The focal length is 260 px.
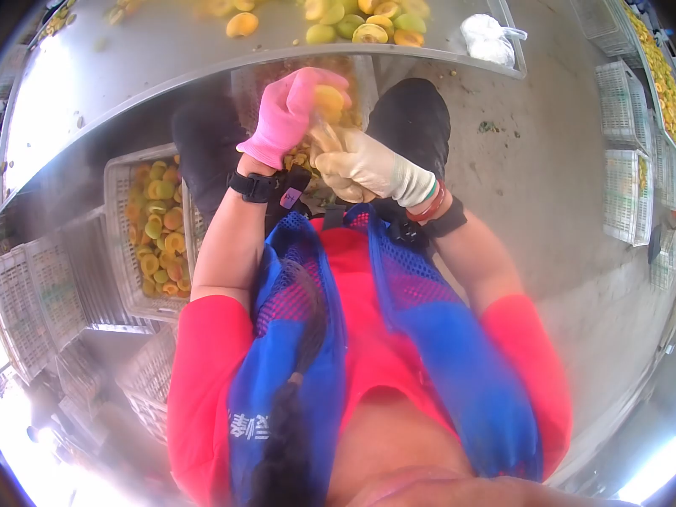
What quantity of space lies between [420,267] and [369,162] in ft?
0.455

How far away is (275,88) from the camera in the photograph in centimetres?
22.6

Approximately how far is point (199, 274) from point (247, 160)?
6.43 inches

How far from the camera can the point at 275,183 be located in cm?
31.9

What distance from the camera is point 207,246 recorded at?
12.45 inches

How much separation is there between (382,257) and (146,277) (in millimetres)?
875

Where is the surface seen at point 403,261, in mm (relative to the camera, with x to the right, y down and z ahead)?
(81, 9, 315)

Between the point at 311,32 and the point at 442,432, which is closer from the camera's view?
the point at 442,432

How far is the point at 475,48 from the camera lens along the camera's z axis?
1.155ft

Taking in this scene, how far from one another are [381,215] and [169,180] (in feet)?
2.243

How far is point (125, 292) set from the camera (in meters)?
0.683

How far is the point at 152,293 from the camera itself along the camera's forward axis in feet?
2.531

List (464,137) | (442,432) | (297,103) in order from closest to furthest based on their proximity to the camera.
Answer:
(442,432) → (297,103) → (464,137)

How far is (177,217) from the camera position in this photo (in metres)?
0.702

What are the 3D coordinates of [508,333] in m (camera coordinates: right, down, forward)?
(0.177, 0.082, 0.218)

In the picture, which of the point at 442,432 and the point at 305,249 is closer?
the point at 442,432

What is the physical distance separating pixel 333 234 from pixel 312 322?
0.198m

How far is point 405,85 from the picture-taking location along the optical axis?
1.340 ft

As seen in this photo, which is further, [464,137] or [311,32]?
[464,137]

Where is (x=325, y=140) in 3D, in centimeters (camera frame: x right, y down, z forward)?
(-1.4, -12.6, 27.2)

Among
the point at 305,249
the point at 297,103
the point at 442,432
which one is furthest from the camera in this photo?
the point at 305,249

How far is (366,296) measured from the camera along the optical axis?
0.292 metres

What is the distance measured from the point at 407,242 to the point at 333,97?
0.209 meters
